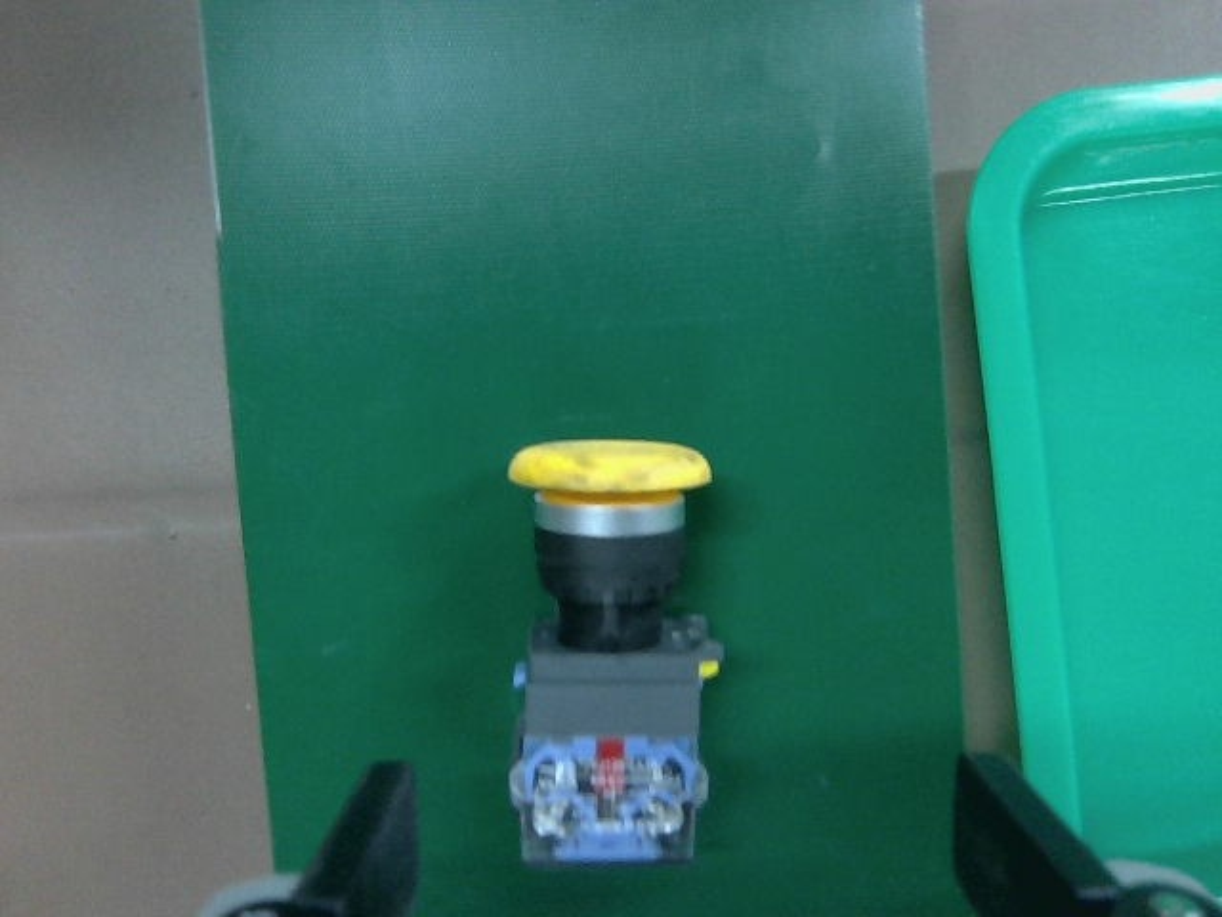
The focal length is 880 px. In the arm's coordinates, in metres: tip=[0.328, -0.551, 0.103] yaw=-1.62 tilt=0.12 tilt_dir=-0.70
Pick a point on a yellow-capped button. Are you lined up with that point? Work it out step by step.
Yellow-capped button: at (608, 633)
Spot straight below the gripper: (679, 776)
Offset right in the picture ≈ -0.013 m
Offset up in the picture ≈ 0.026 m
Picture right, in the arm's axes = (cos(yaw), sin(yaw)) = (cos(-1.62), sin(-1.62)) = (-0.049, -0.999)
Picture up, in the arm's axes = (-sin(yaw), cos(yaw)) = (0.999, -0.049)
Move = offset right × picture right + offset up × picture up = -0.013 × (-0.049, -0.999) + 0.026 × (0.999, -0.049) = (0.027, 0.012) m
Target = tip + move = (0.328, -0.551) + (0.027, 0.012) = (0.355, -0.539) m
Length of the move = √(0.027² + 0.012²) = 0.030 m
Lined up (within 0.02 m)? 0.030 ≥ 0.02, so no
